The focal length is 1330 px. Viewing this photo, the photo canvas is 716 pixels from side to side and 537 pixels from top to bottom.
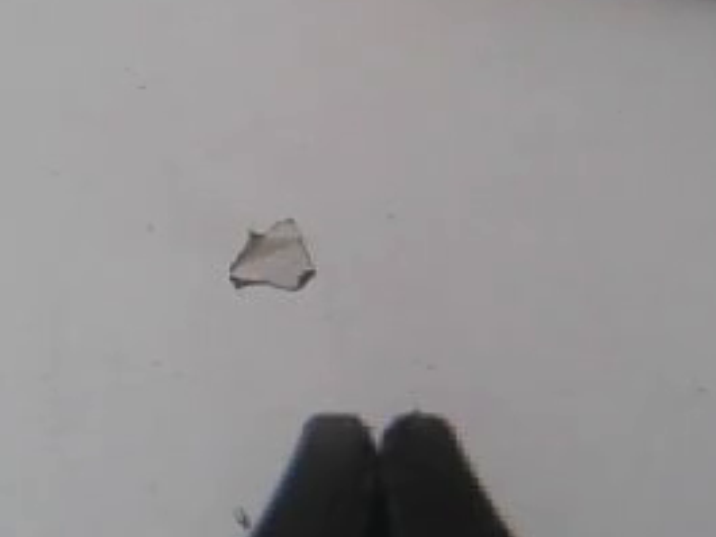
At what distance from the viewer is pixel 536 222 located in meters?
0.354

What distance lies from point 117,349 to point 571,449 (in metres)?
0.108

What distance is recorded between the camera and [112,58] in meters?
0.369

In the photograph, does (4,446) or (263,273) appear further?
(263,273)

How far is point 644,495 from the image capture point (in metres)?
0.307

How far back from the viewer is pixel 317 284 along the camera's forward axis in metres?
0.331

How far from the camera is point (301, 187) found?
0.350 metres

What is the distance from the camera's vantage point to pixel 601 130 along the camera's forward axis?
0.378 m

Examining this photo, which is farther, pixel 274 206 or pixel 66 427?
pixel 274 206

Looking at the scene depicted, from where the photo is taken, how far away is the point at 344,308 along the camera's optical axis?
0.328m

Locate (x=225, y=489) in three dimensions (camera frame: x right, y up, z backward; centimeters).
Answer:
(-2.9, -4.8, -29.4)

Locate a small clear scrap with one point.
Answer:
(276,257)

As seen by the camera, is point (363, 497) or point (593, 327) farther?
point (593, 327)

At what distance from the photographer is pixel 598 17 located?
409mm

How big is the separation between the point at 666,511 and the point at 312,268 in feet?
0.332

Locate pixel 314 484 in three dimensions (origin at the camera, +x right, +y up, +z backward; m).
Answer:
(-0.003, -0.016, -0.102)

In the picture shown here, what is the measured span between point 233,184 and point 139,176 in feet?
0.080

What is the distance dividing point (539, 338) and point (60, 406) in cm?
11.6
